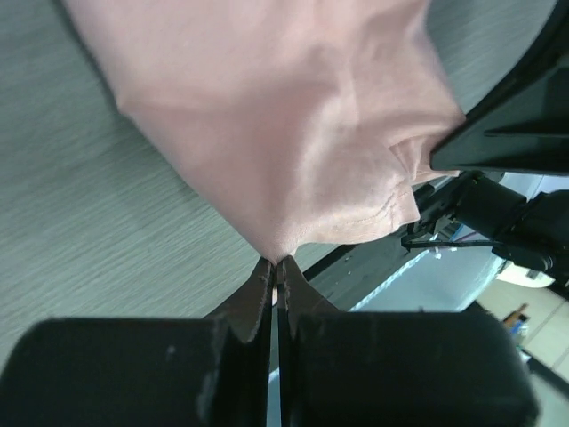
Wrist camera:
Input: How far into the scene is pixel column 474, row 110, counting from the camera? Roughly is fine.
Output: Approx. 21 centimeters
Input: Please tell me the depth of pixel column 52, row 269 as seen from the camera. Roughly is fine.
Output: Approx. 17 centimeters
Input: By what amount is pixel column 499, row 197 deeper than pixel column 133, row 287? Roughly is fine.
Output: Approx. 18 centimeters
Input: Could you estimate how far pixel column 195, row 130 is from the camera? Roughly is fine.
Output: Approx. 17 centimeters
